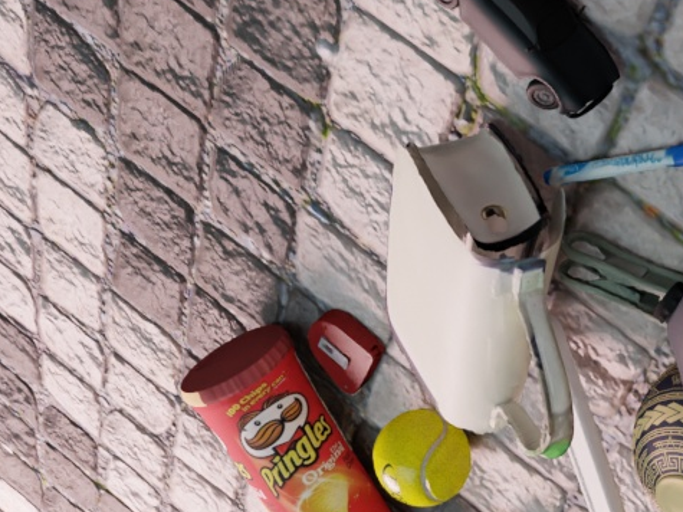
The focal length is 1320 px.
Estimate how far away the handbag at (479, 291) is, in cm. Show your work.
Edges: (481, 128), (496, 433)
True size ≈ 16.4 cm
Size in the image = √((496 − 481)² + (433 − 128)²) = 305 px
Distance = focal length × true size / size in the image = 1320 × 16.4 / 305 = 71.0 cm
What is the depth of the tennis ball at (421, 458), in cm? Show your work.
Edges: (423, 408), (423, 508)
True size ≈ 6.8 cm
Size in the image = 508 − 408 = 100 px
Distance = focal length × true size / size in the image = 1320 × 6.8 / 100 = 89.8 cm
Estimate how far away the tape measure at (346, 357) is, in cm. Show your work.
Edges: (314, 320), (370, 376)
True size ≈ 5.4 cm
Size in the image = √((370 − 314)² + (376 − 320)²) = 79 px
Distance = focal length × true size / size in the image = 1320 × 5.4 / 79 = 90.2 cm
